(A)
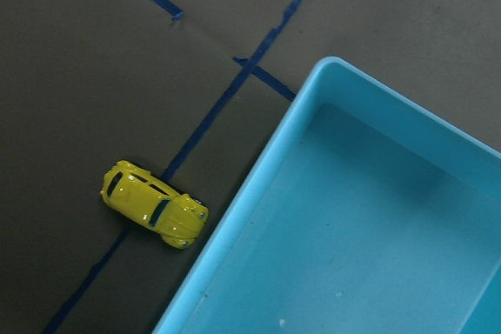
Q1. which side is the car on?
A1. left

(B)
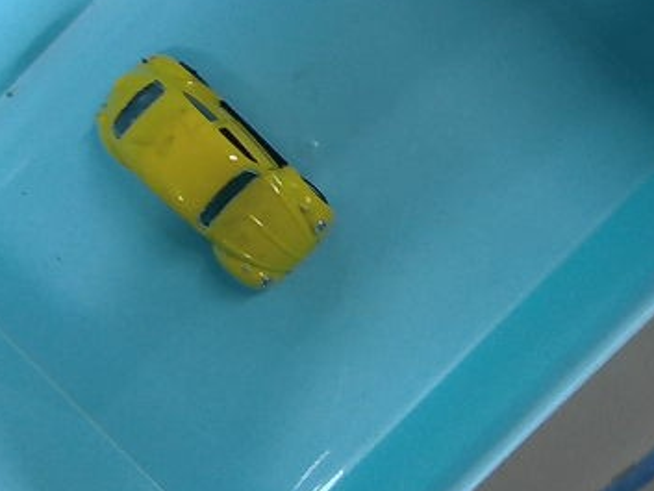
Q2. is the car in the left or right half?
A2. left

